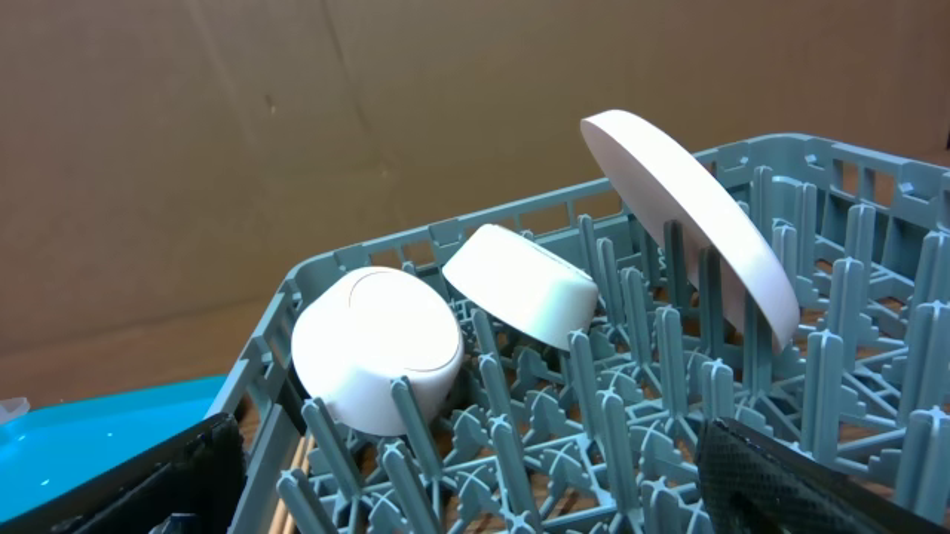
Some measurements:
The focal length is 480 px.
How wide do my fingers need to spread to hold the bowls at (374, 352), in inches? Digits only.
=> 4.3
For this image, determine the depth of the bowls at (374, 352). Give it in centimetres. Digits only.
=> 29.0
